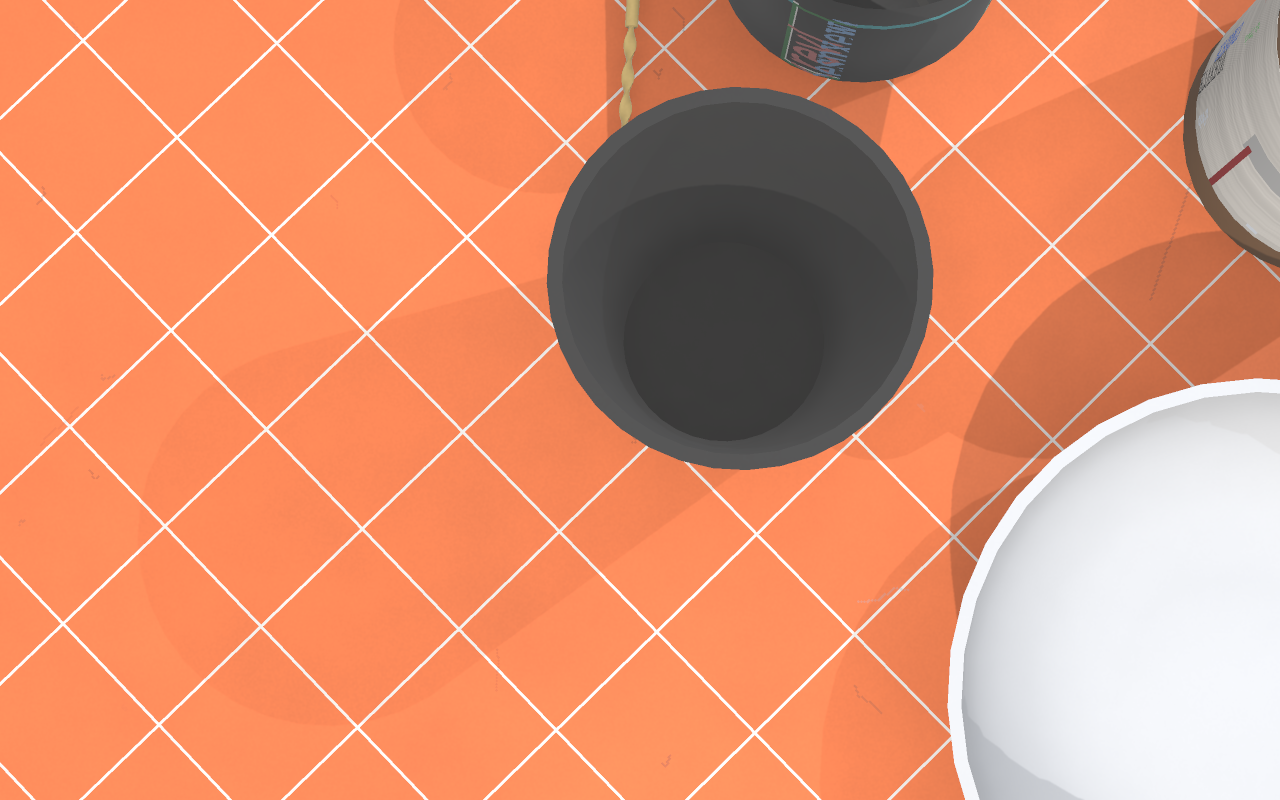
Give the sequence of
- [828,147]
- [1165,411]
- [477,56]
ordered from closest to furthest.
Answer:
[828,147]
[1165,411]
[477,56]

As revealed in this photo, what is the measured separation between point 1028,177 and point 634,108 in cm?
9.4

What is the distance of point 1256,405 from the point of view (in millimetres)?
608

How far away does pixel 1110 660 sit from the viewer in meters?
0.627

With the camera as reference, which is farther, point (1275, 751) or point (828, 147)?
point (1275, 751)

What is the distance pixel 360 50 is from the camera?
0.645m

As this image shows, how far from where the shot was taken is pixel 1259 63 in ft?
1.846

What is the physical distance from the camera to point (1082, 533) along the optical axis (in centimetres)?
62.1

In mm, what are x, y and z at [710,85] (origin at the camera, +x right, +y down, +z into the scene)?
(17, -74, 644)

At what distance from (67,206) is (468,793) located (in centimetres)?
16.6

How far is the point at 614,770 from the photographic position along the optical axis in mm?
628

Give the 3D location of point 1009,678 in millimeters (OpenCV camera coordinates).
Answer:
(83, 63, 617)

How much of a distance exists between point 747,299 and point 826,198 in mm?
66

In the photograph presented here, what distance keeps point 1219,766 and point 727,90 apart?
20.6 cm

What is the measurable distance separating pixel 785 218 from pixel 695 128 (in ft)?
0.207

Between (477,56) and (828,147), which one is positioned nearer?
(828,147)

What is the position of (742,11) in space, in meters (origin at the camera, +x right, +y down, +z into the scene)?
(0.024, -0.090, 0.630)

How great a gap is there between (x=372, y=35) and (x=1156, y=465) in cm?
20.8

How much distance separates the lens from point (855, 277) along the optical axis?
1.931 ft

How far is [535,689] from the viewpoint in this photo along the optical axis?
2.067 ft

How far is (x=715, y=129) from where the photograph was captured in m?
0.550

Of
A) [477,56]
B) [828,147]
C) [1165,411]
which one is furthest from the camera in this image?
[477,56]
